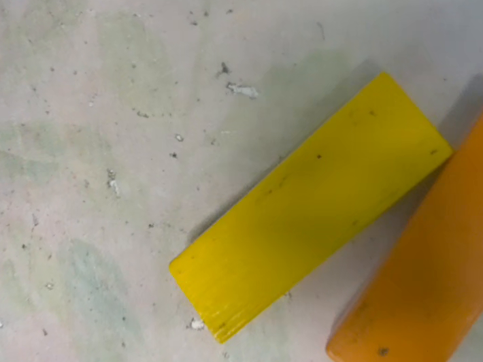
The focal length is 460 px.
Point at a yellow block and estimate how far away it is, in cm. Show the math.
Pixel: (378, 147)
Endpoints: (193, 304), (419, 111)
Size in the image = √((419 - 193)² + (304 - 111)²) = 297 px
True size ≈ 9.0 cm
Depth = focal length · true size / size in the image = 460 · 9.0 / 297 = 13.9 cm
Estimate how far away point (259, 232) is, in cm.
14.4
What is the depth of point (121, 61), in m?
0.175
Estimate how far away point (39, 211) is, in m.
0.182
